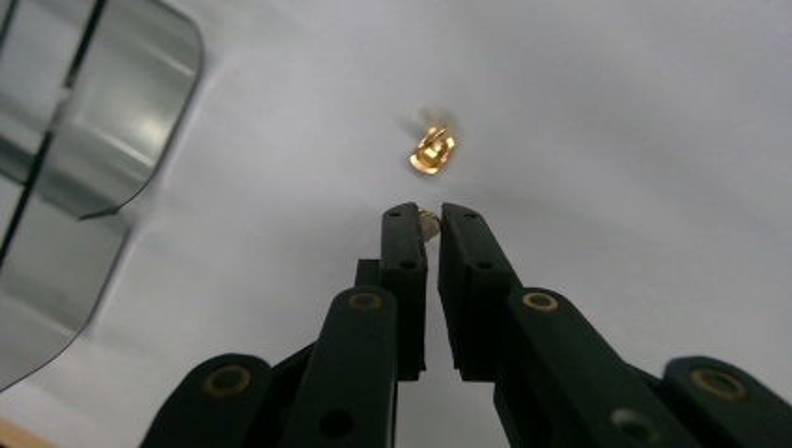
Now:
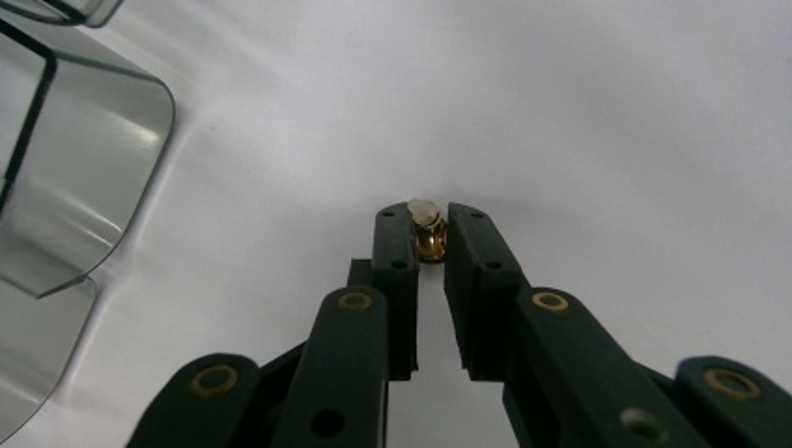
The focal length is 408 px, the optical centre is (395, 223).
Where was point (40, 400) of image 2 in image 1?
[71, 334]
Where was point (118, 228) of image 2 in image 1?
[150, 164]
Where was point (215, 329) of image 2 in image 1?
[236, 265]
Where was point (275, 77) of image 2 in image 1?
[295, 23]
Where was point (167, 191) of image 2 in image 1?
[194, 132]
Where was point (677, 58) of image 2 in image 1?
[663, 1]
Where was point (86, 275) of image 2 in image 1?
[118, 209]
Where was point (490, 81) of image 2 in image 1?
[492, 24]
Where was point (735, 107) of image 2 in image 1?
[718, 45]
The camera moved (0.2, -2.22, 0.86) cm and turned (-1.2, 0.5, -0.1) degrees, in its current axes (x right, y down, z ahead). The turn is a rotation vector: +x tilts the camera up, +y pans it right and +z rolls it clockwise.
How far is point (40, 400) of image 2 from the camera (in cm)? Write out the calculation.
Match in image 1: (71, 334)
Lens distortion: small
Corrected for the turn = (71, 334) rotated by (1.2, -0.5, 0.1) degrees = (67, 325)
Parallax in y = 325 − 400 = -75 px
Pixels from centre = 325 − 223 = 102 px
Depth = (focal length × move down − pixels from centre × move ahead) / parallax = (408 × (-2.22) − 102 × 0.86) / (-75) = (-905.76 − 87.72) / (-75) = -993.48 / (-75) = 13.2 cm
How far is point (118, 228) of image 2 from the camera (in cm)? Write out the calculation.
Match in image 1: (150, 164)
Lens distortion: small
Corrected for the turn = (150, 164) rotated by (1.2, -0.5, 0.1) degrees = (144, 154)
Parallax in y = 154 − 228 = -74 px
Pixels from centre = 154 − 223 = -69 px
Depth = (focal length × move down − pixels from centre × move ahead) / parallax = (408 × (-2.22) − (-69) × 0.86) / (-74) = (-905.76 − (-59.34)) / (-74) = -846.42 / (-74) = 11.4 cm
